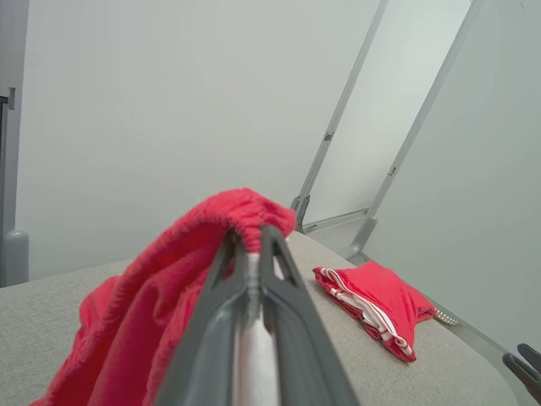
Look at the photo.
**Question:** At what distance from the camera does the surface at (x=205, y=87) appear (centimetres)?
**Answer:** 71.7 centimetres.

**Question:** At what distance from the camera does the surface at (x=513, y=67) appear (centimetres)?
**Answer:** 96.7 centimetres.

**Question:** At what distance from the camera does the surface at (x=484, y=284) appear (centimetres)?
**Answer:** 107.8 centimetres.

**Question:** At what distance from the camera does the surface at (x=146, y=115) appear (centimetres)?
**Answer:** 65.0 centimetres.

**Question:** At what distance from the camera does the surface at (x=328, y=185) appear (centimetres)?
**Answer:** 141.8 centimetres.

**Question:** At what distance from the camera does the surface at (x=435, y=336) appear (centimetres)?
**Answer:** 53.9 centimetres.

